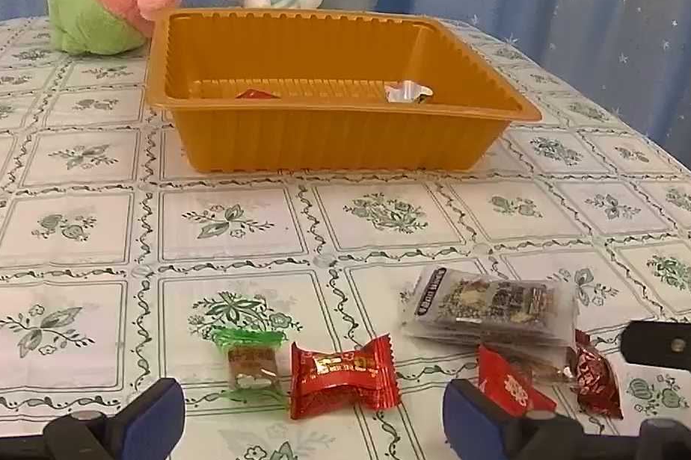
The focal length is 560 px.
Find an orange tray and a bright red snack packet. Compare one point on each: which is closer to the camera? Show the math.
Orange tray: at (328, 65), depth: about 50.9 cm
Bright red snack packet: at (328, 381), depth: about 22.4 cm
Comparison: 22.4 < 50.9
Closer: bright red snack packet
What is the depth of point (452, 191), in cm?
38.9
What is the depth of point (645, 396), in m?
0.25
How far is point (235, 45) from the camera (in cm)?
48.1
